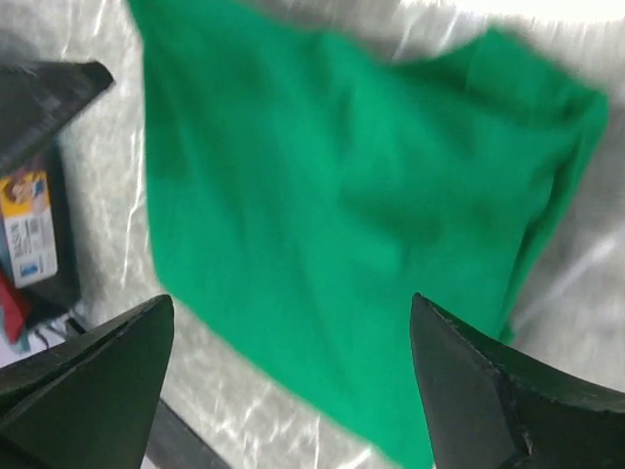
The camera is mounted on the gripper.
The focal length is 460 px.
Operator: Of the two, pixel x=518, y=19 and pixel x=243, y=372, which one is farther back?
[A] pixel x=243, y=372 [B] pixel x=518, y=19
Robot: A
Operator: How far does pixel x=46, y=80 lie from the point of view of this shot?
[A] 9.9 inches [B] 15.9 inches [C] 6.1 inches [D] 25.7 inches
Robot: C
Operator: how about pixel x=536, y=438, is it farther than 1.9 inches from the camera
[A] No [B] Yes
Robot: B
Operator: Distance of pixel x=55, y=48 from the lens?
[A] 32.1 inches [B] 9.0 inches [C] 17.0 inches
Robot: C
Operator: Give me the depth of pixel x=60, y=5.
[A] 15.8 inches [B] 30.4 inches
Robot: A
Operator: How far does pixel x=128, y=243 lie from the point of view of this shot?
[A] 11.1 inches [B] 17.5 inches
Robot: B
